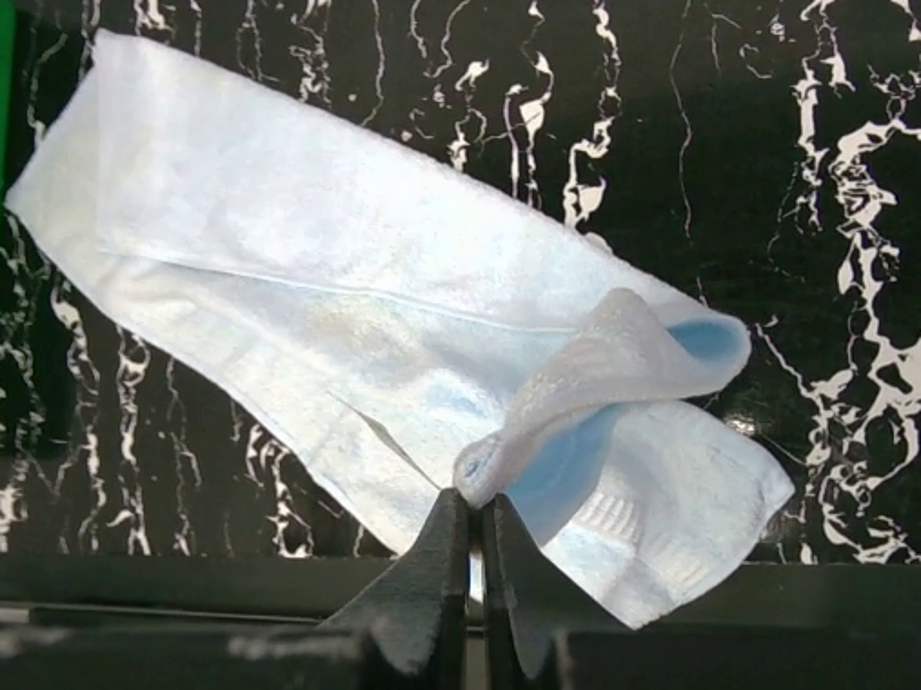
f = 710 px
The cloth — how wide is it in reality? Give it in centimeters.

20.3

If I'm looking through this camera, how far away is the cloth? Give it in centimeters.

42.1

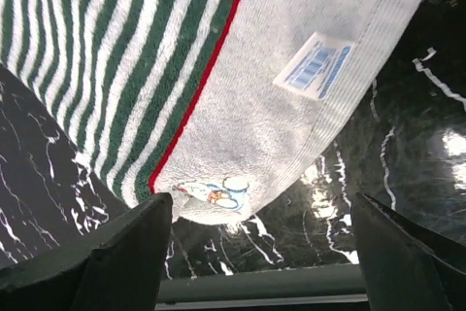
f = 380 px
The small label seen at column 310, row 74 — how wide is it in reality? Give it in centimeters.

2.6

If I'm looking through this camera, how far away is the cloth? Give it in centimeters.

24.0

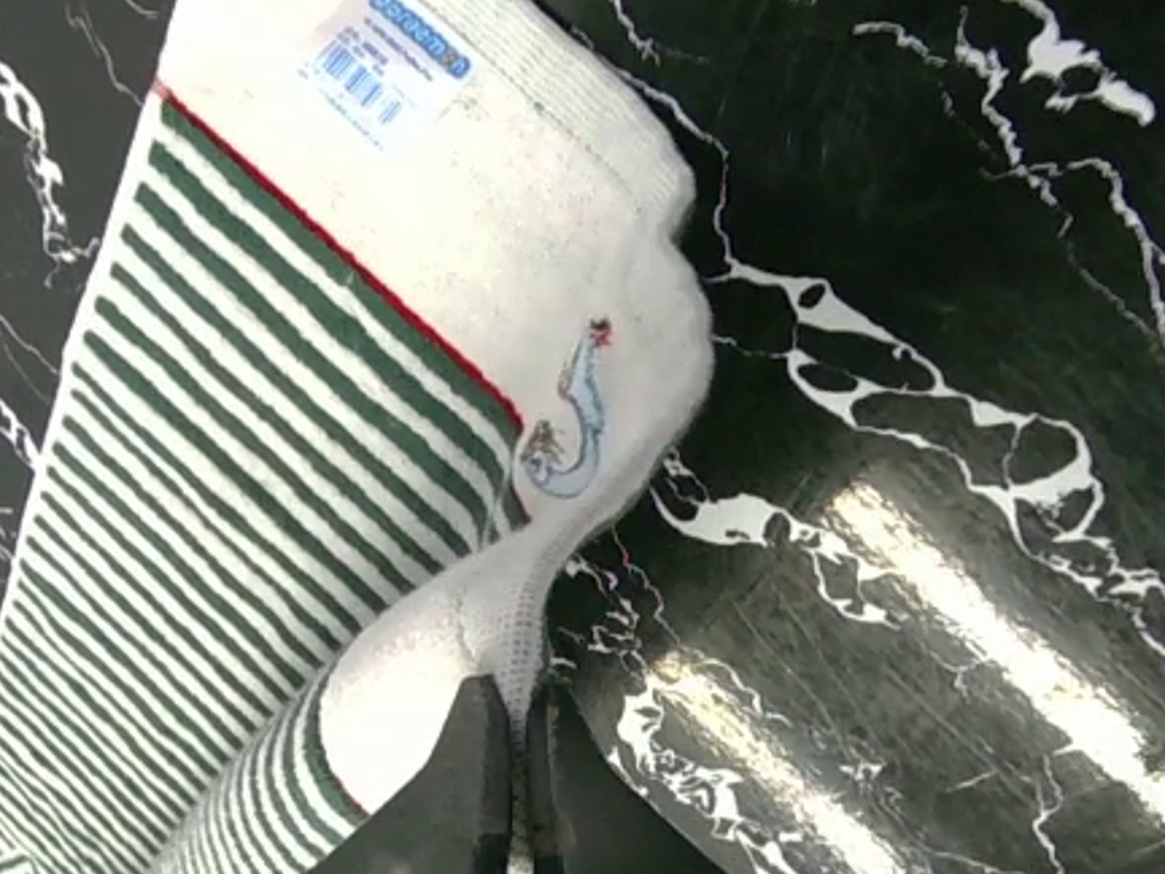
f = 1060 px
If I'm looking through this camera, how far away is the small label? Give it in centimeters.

26.8

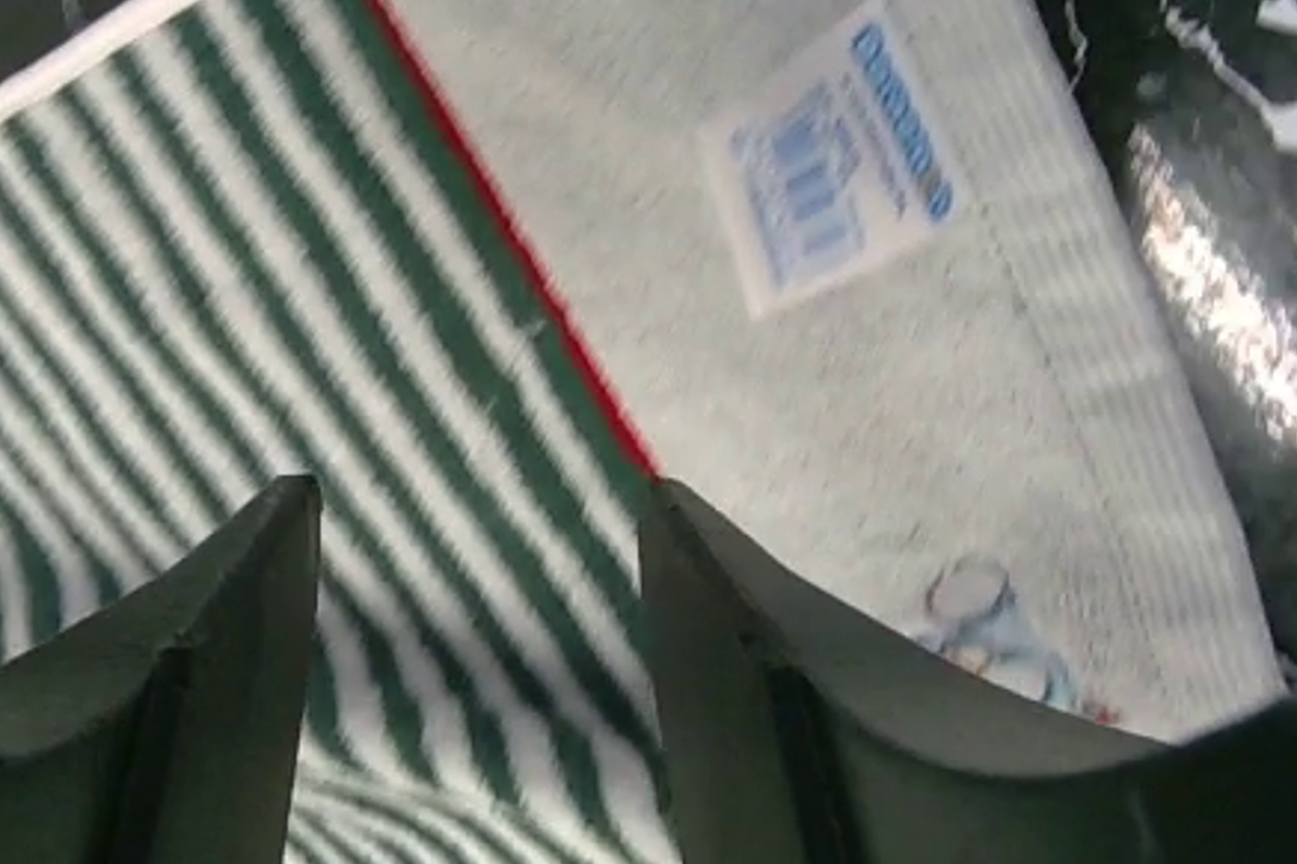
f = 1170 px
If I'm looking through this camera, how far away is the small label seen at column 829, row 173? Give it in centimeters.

18.2

